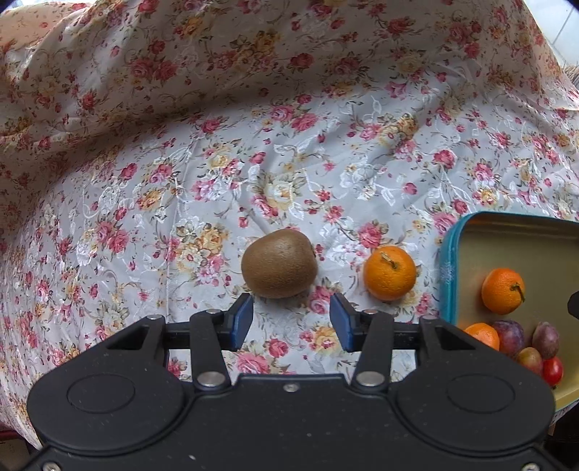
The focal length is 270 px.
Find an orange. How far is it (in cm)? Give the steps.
Location: (389, 272)
Edge pixels: (372, 296), (405, 251)
Apparent size = √((405 − 372)² + (296 − 251)²) = 56 px
Physical size ≈ 4.3 cm
Depth = focal length × physical size / apparent size = 270 × 4.3 / 56 = 20.7 cm
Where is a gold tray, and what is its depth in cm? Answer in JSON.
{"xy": [514, 239], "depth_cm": 21.3}
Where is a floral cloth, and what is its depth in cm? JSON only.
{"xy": [290, 127], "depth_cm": 27.1}
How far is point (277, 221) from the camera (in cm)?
24.1
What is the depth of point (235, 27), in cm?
20.6
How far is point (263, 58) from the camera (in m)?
0.239
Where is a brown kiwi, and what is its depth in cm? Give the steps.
Location: (278, 263)
Edge pixels: (244, 279), (313, 251)
Apparent size = √((313 − 244)² + (279 − 251)²) = 74 px
Physical size ≈ 5.5 cm
Depth = focal length × physical size / apparent size = 270 × 5.5 / 74 = 20.1 cm
